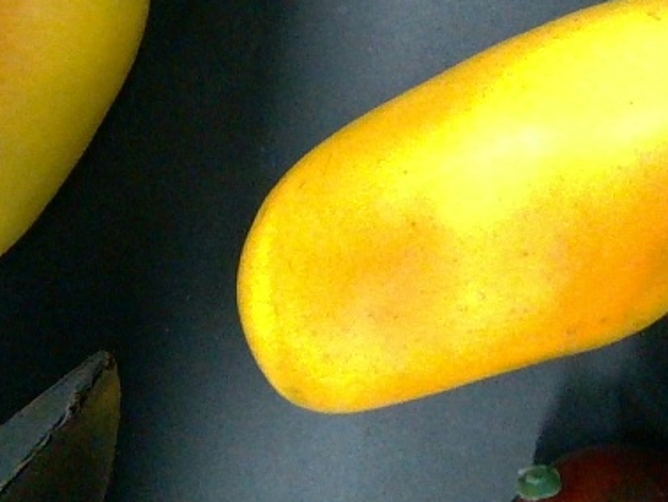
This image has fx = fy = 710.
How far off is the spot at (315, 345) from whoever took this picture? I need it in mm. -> approximately 133 millimeters
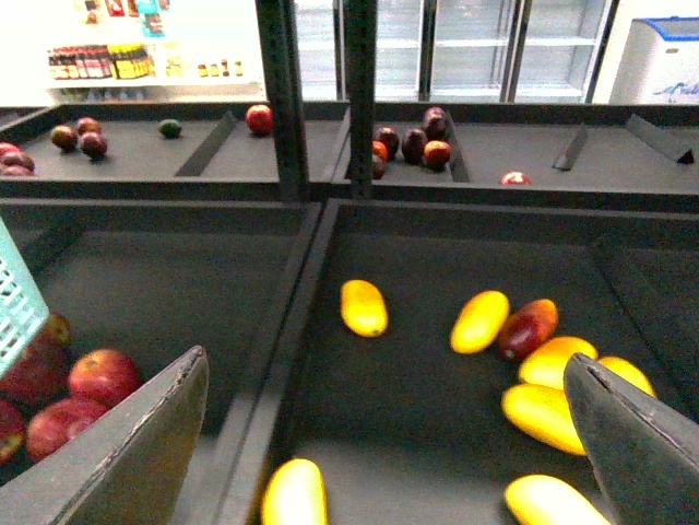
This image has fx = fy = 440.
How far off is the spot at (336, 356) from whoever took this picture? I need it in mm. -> approximately 642 millimeters
